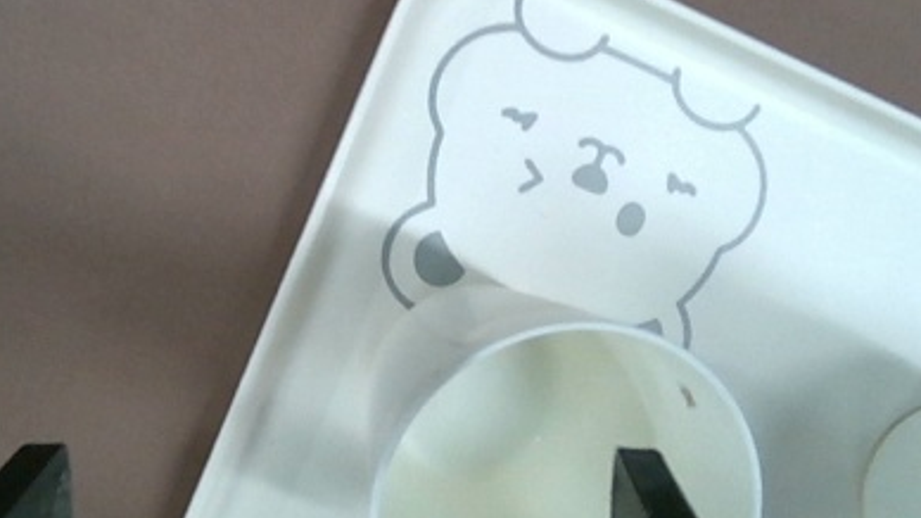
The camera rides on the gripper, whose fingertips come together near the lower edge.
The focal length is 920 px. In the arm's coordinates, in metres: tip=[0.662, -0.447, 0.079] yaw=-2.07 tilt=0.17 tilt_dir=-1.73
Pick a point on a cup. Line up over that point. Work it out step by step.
Cup: pixel (511, 395)
Where the gripper would land: (312, 379)
Gap right in the image ≈ 0.054 m
Gap up in the image ≈ -0.007 m
Image right, in the arm's axes = (cos(yaw), sin(yaw)) = (cos(-2.07), sin(-2.07)) = (-0.479, -0.878)
Image up, in the arm's axes = (-sin(yaw), cos(yaw)) = (0.878, -0.479)
Move = gap right × image right + gap up × image up = 0.054 × (-0.479, -0.878) + (-0.007) × (0.878, -0.479) = (-0.032, -0.044) m
Target = tip + move = (0.662, -0.447) + (-0.032, -0.044) = (0.630, -0.491) m
Length of the move = √((-0.032)² + (-0.044)²) = 0.054 m
Lined up before the move (within 0.02 m)? 0.054 ≥ 0.02, so no
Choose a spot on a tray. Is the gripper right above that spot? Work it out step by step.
Tray: pixel (568, 139)
Where the gripper would land: (312, 379)
Gap right in the image ≈ 0.071 m
Gap up in the image ≈ 0.062 m
Image right, in the arm's axes = (cos(yaw), sin(yaw)) = (cos(-2.07), sin(-2.07)) = (-0.479, -0.878)
Image up, in the arm's axes = (-sin(yaw), cos(yaw)) = (0.878, -0.479)
Move = gap right × image right + gap up × image up = 0.071 × (-0.479, -0.878) + 0.062 × (0.878, -0.479) = (0.020, -0.092) m
Target = tip + move = (0.662, -0.447) + (0.020, -0.092) = (0.682, -0.539) m
Length of the move = √(0.020² + (-0.092)²) = 0.094 m
Lined up (within 0.02 m)? 0.094 ≥ 0.02, so no
